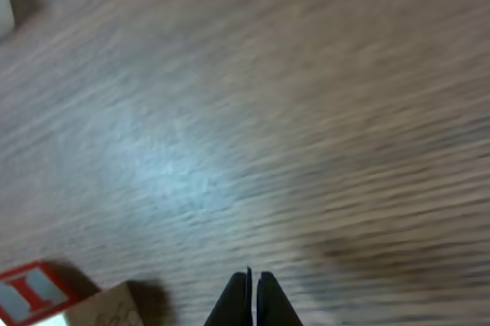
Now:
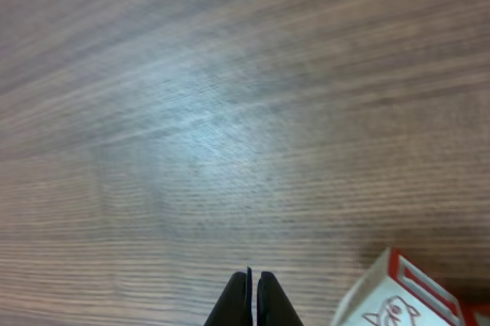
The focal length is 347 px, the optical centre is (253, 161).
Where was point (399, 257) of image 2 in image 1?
[33, 269]
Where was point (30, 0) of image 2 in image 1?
out of view
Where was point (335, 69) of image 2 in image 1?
out of view
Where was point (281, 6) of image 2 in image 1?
out of view
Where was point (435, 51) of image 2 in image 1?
[33, 110]
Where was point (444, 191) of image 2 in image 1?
[57, 212]
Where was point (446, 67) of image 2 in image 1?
[40, 121]
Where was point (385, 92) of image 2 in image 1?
[16, 144]
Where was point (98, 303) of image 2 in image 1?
out of view
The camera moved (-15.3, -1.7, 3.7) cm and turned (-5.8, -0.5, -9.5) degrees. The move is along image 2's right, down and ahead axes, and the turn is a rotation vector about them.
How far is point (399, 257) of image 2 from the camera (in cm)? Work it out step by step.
In image 1: (33, 269)
Lens distortion: small
With the camera's turn undone = (33, 269) rotated by (5.8, 0.5, 9.5) degrees = (30, 195)
Shift in x = 30 - 399 = -369 px
Pixels from centre = 30 - 253 = -223 px
Depth = (focal length * move right - pixels from centre * move ahead) / shift = (347 * (-15.3) - (-223) * 3.7) / (-369) = (-5309.1 - (-825.1)) / (-369) = -4484 / (-369) = 12.2 cm
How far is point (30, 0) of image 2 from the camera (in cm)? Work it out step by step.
In image 1: out of view, so can't triangulate
Depth by eye ~ 19.4 cm
